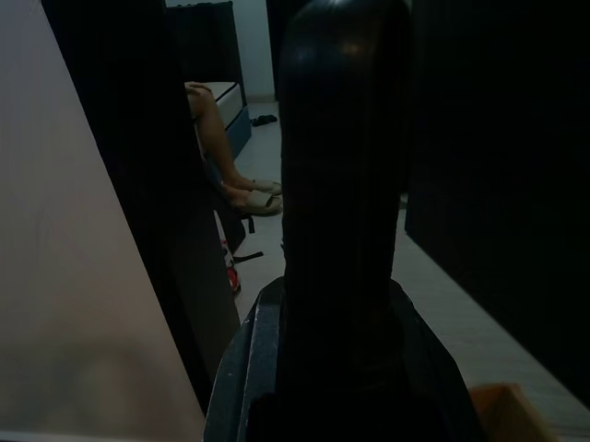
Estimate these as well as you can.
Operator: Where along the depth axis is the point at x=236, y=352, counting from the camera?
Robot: Roughly 2.8 inches
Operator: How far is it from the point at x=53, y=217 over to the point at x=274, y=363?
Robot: Roughly 19.4 inches
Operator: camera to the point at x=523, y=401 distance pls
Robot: Roughly 23.9 inches
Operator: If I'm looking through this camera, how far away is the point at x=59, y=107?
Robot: Roughly 14.5 inches
